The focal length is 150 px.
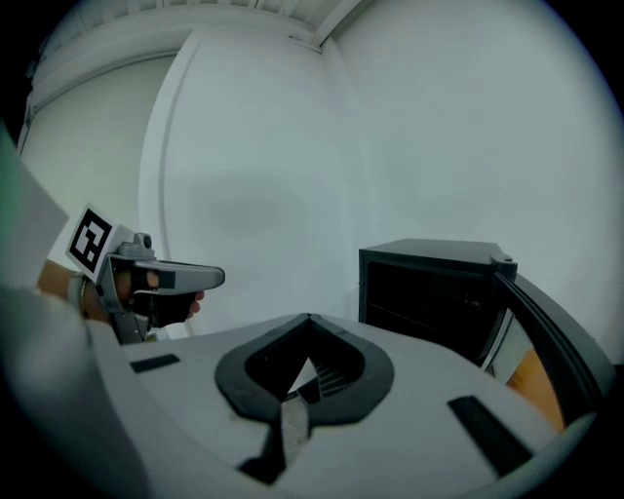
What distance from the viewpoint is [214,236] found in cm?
55.3

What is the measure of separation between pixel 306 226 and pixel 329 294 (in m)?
0.422

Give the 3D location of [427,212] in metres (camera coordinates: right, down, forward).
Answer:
(0.485, -0.137, 0.523)

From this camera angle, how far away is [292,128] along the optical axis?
26.80 inches

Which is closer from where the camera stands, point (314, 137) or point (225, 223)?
point (225, 223)

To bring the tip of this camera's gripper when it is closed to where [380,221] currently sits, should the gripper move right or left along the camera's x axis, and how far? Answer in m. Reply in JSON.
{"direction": "right", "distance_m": 0.368}

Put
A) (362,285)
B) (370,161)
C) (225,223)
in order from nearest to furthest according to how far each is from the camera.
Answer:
(362,285) → (225,223) → (370,161)

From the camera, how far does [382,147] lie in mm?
628

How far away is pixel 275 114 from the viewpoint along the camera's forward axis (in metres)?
0.631

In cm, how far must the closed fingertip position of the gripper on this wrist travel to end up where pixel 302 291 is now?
68.6

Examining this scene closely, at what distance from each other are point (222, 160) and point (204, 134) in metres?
0.171

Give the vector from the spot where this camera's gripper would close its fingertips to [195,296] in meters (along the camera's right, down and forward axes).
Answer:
(-0.146, 0.015, 0.053)

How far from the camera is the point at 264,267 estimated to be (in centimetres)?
66.1

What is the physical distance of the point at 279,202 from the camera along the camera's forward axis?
2.226 ft

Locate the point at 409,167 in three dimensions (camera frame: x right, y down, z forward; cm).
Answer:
(43.2, -35.0, 54.6)

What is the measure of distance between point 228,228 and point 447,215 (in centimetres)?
89.3

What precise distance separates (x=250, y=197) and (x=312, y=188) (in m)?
0.326

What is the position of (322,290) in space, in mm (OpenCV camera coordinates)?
(58, 261, 823)

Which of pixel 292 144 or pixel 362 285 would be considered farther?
pixel 292 144

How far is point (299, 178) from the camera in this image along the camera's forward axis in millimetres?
721

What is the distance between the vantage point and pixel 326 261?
32.46 inches

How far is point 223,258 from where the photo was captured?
575mm

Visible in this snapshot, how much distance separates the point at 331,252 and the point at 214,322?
69.1cm

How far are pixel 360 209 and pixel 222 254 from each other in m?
0.736

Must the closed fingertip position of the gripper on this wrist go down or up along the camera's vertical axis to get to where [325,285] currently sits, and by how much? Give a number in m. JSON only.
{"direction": "down", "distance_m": 0.176}

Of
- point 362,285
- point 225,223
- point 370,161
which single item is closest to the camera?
point 362,285

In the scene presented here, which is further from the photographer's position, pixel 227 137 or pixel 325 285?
pixel 325 285
